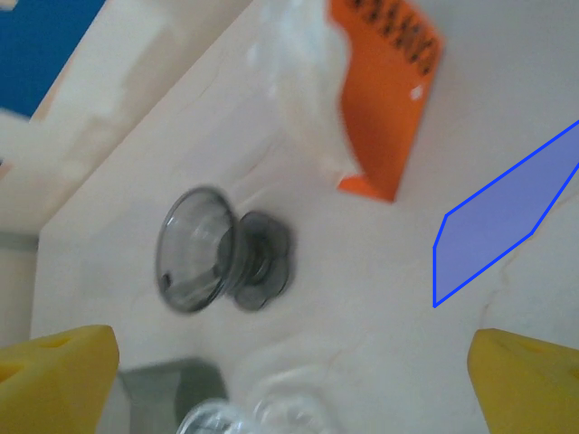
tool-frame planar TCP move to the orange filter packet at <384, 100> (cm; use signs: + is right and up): [+6, +4]
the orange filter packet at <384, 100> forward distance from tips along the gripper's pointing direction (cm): 18
